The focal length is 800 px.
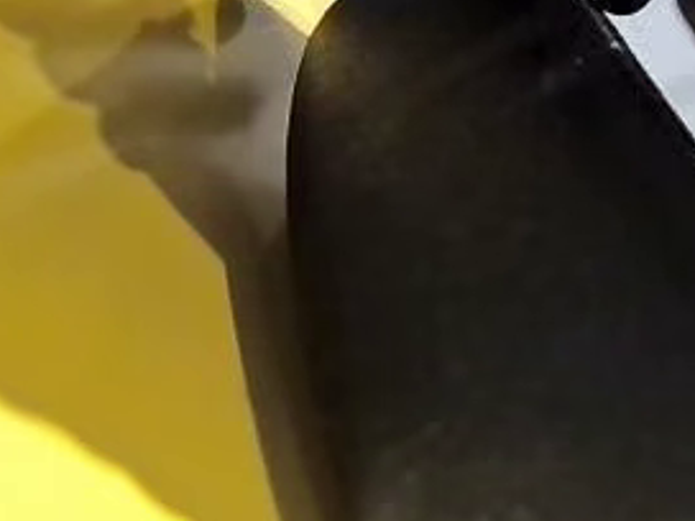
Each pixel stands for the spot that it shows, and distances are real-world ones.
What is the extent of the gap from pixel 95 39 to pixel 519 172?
7.8 cm

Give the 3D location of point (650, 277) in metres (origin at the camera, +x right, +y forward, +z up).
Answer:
(0.028, 0.072, -0.002)

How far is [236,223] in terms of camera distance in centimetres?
12.3

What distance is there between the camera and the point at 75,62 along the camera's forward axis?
0.119 m

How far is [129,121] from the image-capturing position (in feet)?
0.392

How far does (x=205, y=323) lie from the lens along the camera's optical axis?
0.101 meters

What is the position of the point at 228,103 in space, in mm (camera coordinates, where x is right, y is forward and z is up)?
(-23, 154, 30)

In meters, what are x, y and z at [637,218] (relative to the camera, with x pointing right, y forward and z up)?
(0.028, 0.075, 0.004)

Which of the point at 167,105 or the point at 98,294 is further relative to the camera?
the point at 167,105

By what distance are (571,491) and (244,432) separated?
0.039m

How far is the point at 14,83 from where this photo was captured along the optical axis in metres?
0.104

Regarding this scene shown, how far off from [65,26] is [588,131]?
8.3cm

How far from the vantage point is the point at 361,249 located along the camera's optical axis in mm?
94

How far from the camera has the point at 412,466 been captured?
3.11 inches

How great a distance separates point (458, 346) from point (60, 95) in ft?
0.214

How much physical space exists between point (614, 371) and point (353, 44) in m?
0.062

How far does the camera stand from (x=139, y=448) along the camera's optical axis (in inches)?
3.20

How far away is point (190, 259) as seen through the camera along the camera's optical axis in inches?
4.24
